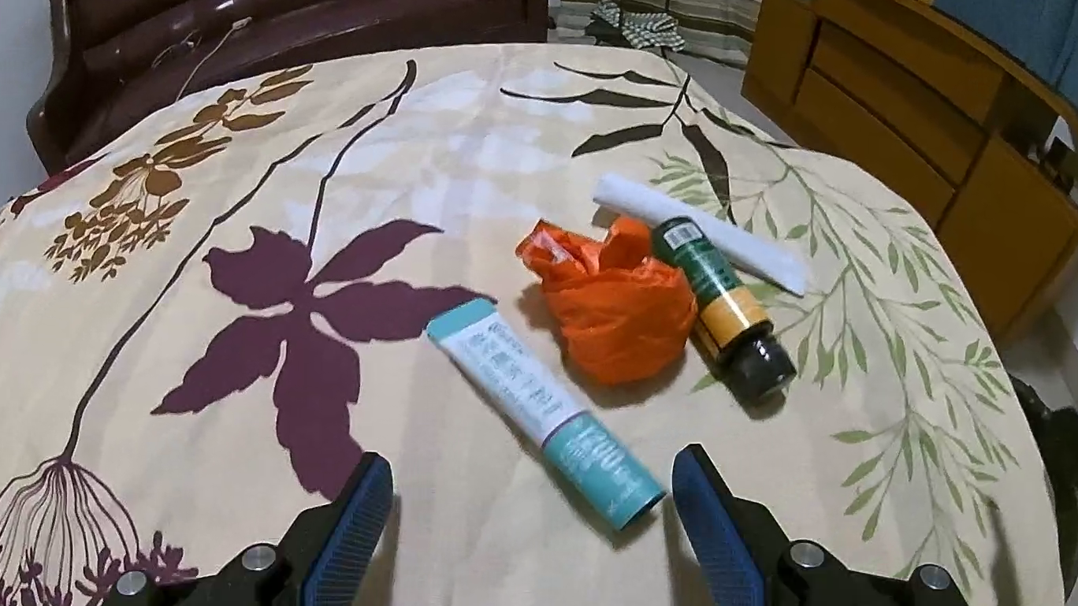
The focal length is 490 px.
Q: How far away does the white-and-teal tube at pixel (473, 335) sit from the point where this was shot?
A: 151 millimetres
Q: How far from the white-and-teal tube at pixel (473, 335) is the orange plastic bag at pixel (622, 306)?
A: 48 millimetres
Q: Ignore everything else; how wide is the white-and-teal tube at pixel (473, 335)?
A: 17 millimetres
